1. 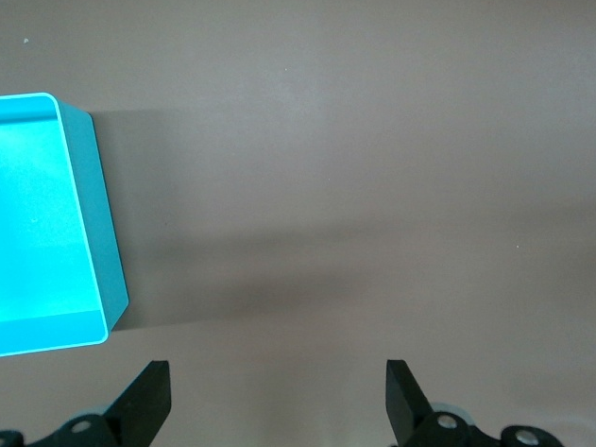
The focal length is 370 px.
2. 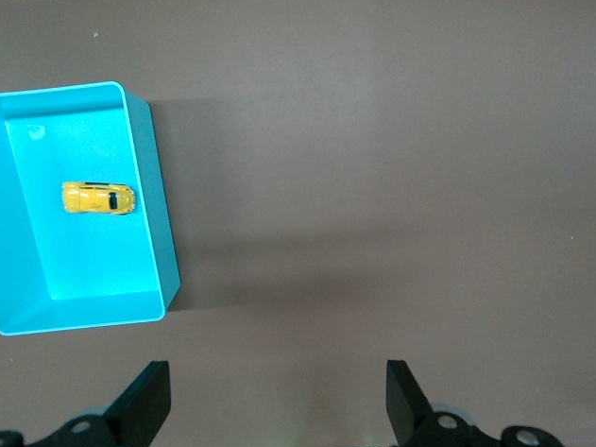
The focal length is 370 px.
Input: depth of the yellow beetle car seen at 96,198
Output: around 54.6 cm
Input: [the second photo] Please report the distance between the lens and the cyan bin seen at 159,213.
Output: around 53.7 cm
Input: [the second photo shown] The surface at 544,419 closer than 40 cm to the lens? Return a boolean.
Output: false
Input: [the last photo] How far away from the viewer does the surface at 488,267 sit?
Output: around 60.2 cm
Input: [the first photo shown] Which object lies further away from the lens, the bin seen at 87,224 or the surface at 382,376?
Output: the surface at 382,376
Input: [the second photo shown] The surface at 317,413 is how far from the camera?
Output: around 66.0 cm
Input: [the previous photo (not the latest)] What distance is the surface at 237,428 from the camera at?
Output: around 64.3 cm
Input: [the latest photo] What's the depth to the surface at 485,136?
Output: around 55.9 cm
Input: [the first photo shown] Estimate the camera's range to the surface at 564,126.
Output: around 57.7 cm
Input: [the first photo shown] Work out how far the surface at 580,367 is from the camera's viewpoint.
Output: around 66.9 cm
